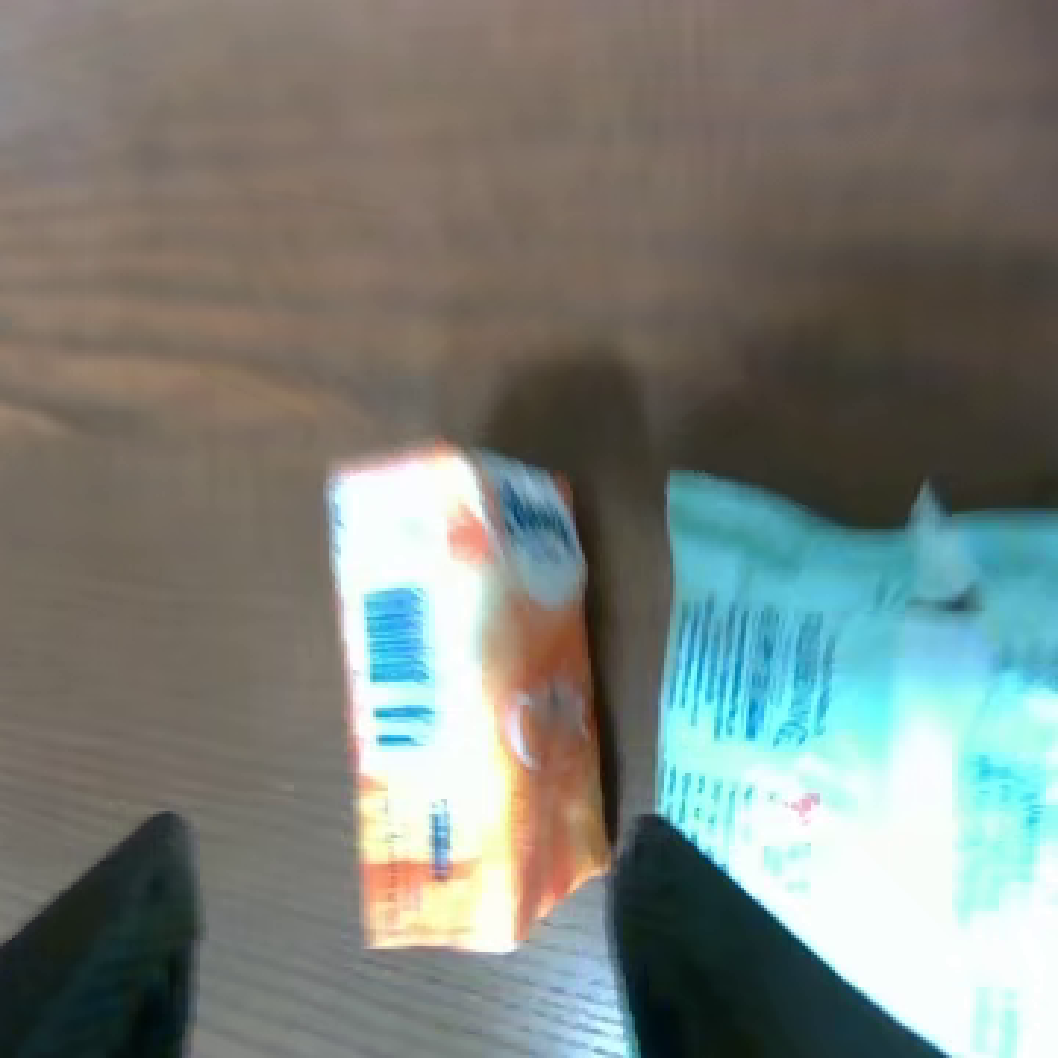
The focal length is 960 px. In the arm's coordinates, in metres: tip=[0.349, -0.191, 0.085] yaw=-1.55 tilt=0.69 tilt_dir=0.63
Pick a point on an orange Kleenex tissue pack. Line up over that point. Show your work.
Orange Kleenex tissue pack: at (456, 556)
Spot straight below the gripper: (526, 795)
Error right in the picture ≈ -0.008 m
Error up in the picture ≈ 0.034 m
Picture right, in the arm's axes = (cos(yaw), sin(yaw)) = (cos(-1.55), sin(-1.55)) = (0.021, -1.000)
Picture up, in the arm's axes = (-sin(yaw), cos(yaw)) = (1.000, 0.021)
Move = error right × picture right + error up × picture up = -0.008 × (0.021, -1.000) + 0.034 × (1.000, 0.021) = (0.034, 0.009) m
New position = tip + move = (0.349, -0.191) + (0.034, 0.009) = (0.383, -0.182) m
Distance to move = √(0.034² + 0.009²) = 0.035 m
Lined up already (within 0.02 m)? 0.035 ≥ 0.02, so no
